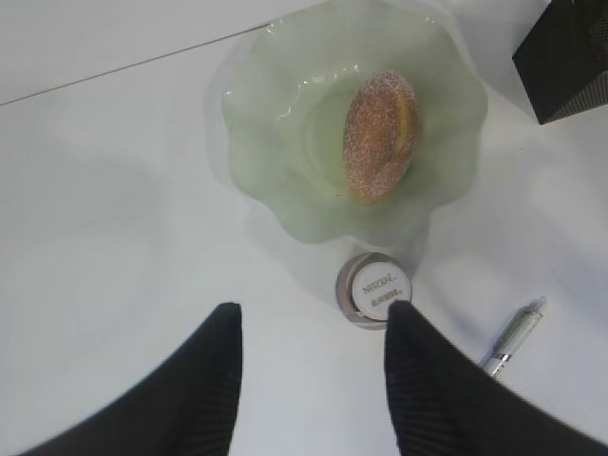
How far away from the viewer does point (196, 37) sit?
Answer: 47.1 cm
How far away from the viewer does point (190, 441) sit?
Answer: 7.4 cm
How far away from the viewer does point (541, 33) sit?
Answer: 38.0 cm
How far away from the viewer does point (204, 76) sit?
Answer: 46.4 cm
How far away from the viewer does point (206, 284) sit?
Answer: 43.0 cm
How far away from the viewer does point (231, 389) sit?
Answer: 10.6 cm
